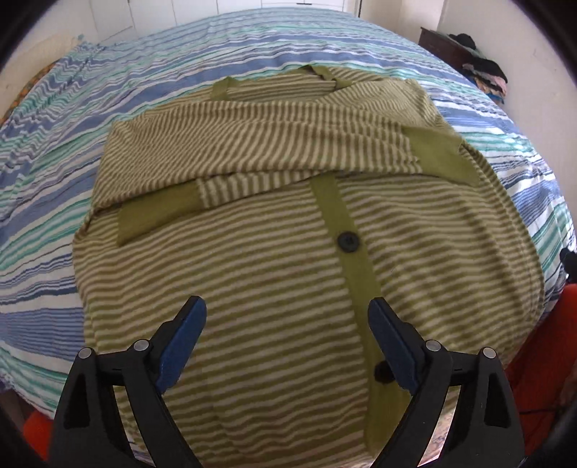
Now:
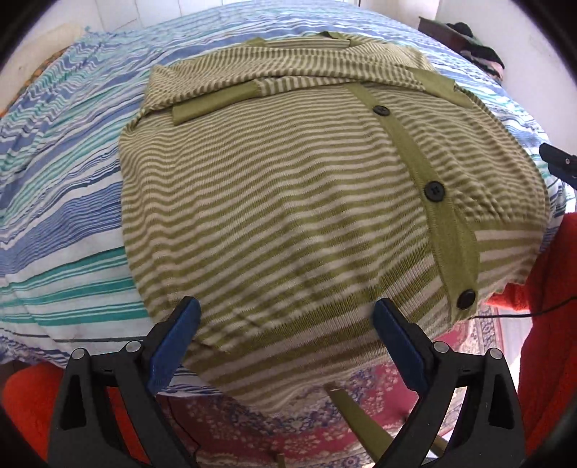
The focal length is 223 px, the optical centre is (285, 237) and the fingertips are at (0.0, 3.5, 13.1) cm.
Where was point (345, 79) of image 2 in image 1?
[313, 171]
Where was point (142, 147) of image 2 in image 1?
[90, 275]
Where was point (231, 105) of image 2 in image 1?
[172, 222]
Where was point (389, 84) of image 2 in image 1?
[373, 173]
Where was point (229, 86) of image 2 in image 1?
[171, 187]
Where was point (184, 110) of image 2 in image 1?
[127, 222]
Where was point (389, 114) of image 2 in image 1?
[358, 248]
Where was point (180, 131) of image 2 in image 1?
[124, 257]
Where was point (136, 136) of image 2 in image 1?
[86, 251]
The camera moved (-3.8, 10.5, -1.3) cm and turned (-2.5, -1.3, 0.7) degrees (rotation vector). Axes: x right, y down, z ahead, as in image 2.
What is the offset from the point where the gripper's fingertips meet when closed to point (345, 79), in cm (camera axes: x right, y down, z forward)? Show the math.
Same point in image 1: (313, 171)
Lens distortion: too large to triangulate
Depth by eye ≈ 18.7 cm
Right of the camera ≈ 6.4 cm
Down from the camera ≈ -16.9 cm
From the fingertips = (right, down, depth) − fingertips = (6.4, -16.9, 18.7) − (0.0, 3.5, 13.1) = (6.4, -20.4, 5.6) cm
Between the fingers? no
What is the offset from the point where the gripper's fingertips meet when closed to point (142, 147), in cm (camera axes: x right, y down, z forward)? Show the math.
Same point in image 1: (90, 275)
Lens distortion: too large to triangulate
Depth by eye ≈ 14.4 cm
Right of the camera ≈ -11.7 cm
Down from the camera ≈ -7.4 cm
From the fingertips = (right, down, depth) − fingertips = (-11.7, -7.4, 14.4) − (0.0, 3.5, 13.1) = (-11.7, -10.9, 1.3) cm
Between the fingers? no
